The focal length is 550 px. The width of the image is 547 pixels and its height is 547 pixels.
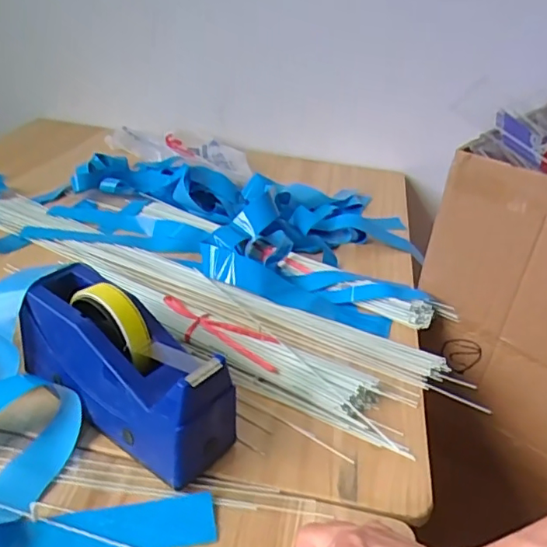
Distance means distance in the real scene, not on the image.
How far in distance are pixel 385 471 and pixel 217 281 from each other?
0.308 meters

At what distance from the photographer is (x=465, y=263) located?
63.9cm

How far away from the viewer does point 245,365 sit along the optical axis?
540 millimetres

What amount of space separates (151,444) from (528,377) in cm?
43.8

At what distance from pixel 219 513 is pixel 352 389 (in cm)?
16.6

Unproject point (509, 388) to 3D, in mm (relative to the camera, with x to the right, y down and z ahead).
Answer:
(278, 136, 650)

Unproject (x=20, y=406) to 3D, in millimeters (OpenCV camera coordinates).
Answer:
(-222, 117, 485)

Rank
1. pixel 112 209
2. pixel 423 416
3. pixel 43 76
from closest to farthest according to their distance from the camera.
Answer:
pixel 423 416 < pixel 112 209 < pixel 43 76

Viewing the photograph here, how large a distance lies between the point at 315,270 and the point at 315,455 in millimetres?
287

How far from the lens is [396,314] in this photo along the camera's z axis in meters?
0.645

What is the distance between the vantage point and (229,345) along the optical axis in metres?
0.552

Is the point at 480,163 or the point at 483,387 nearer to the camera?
the point at 480,163

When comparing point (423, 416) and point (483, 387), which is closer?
point (423, 416)

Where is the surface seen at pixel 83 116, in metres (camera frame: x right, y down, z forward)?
(-0.394, -0.326, 1.144)

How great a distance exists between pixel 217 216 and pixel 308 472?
0.460m

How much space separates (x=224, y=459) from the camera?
455 millimetres

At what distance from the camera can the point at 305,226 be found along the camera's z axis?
835 mm

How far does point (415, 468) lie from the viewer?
1.512ft

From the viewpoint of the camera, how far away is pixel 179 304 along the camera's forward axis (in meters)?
0.592

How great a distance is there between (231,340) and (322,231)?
1.086 ft

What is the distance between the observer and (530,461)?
0.657 m

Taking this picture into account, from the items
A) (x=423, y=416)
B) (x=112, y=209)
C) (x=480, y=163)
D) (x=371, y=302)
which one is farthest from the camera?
(x=112, y=209)

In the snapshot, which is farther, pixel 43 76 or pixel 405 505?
pixel 43 76
